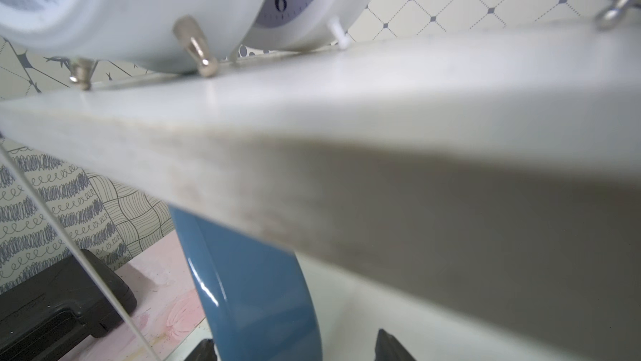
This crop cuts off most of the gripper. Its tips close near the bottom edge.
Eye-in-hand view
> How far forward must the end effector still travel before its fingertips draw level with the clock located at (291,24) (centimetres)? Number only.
6.7
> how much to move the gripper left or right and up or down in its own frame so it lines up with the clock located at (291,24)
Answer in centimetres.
left 0.2 / up 10.9
